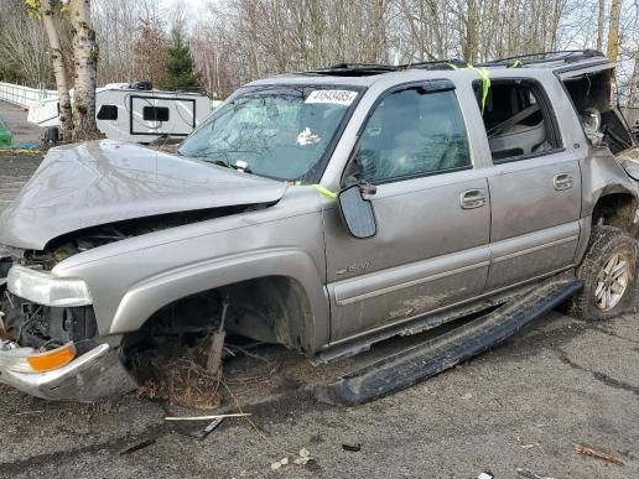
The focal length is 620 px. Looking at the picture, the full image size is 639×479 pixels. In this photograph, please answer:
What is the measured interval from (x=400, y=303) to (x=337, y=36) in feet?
59.4

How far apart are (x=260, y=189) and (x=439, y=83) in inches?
56.9

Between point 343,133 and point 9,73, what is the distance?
2587 inches

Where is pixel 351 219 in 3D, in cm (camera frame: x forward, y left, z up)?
(312, -16, 10)

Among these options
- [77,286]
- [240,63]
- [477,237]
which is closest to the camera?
[77,286]

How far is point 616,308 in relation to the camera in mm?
5001

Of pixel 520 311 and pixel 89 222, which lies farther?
pixel 520 311

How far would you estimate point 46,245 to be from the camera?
2636mm

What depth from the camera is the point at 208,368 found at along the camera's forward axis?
10.9ft

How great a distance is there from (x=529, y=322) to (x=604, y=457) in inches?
45.3

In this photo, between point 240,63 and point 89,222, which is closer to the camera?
point 89,222

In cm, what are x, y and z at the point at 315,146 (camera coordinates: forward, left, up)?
(337, 2, 51)

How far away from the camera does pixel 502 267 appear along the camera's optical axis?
4.02 meters

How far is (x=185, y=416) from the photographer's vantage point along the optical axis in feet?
10.5

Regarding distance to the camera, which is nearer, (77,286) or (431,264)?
(77,286)

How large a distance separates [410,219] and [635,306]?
3.05 meters

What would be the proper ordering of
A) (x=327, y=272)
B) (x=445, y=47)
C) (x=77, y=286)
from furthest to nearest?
1. (x=445, y=47)
2. (x=327, y=272)
3. (x=77, y=286)

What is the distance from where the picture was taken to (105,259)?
2593 mm

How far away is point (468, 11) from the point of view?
65.2 ft

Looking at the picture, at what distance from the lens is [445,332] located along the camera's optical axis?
173 inches

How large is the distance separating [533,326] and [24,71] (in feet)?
188

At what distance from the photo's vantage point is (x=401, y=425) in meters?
3.25

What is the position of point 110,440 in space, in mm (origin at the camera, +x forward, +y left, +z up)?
(2991, 1012, -973)
